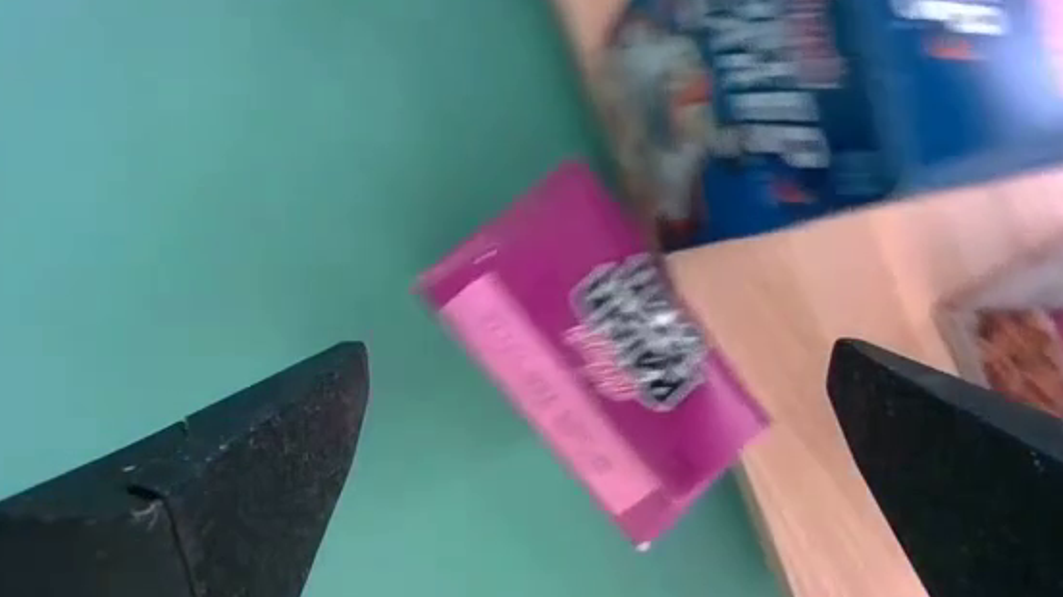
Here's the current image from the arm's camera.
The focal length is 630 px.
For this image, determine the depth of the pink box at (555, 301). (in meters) Around 0.126 meters.
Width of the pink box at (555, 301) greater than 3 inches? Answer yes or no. No.
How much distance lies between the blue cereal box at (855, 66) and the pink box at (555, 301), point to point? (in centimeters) Around 6.7 centimeters.
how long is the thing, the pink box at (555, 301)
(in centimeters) Around 7.0 centimeters.
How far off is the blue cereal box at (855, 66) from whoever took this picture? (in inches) Around 4.0 inches.
